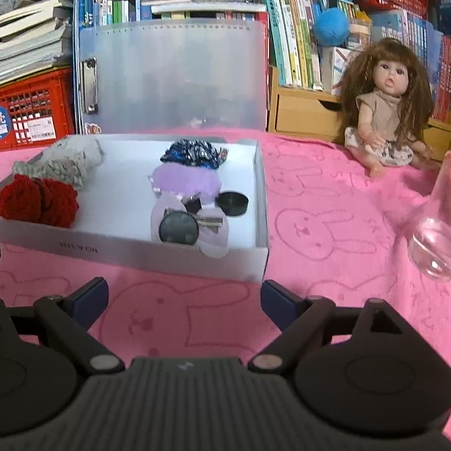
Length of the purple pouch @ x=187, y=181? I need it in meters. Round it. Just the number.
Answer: 0.07
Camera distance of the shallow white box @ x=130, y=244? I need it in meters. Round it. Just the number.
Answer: 0.20
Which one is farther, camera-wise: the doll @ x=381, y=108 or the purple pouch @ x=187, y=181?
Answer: doll
